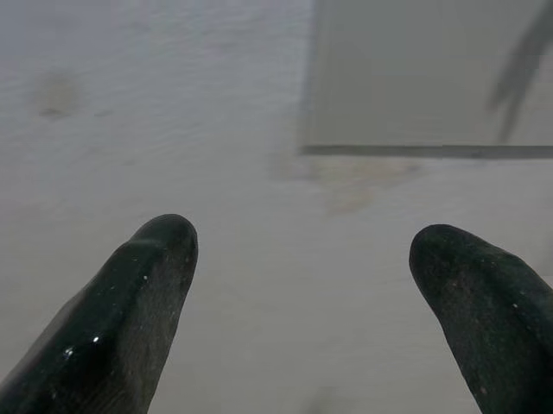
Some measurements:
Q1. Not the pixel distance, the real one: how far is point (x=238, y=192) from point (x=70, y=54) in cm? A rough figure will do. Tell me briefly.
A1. ~12 cm

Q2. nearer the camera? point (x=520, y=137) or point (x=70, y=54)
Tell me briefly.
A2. Point (x=70, y=54), I think.

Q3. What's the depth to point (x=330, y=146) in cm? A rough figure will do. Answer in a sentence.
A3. I'd estimate 22 cm.

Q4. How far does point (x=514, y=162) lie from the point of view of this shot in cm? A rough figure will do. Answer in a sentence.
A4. The camera is 26 cm from point (x=514, y=162).

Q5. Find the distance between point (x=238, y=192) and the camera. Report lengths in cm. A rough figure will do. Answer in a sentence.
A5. Its depth is about 23 cm.

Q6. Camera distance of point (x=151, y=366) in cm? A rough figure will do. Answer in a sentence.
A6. It's about 7 cm away.

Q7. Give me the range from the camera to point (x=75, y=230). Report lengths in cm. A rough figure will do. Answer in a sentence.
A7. Point (x=75, y=230) sits about 22 cm away.

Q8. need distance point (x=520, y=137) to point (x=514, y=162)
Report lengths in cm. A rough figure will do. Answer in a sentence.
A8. They're about 2 cm apart.

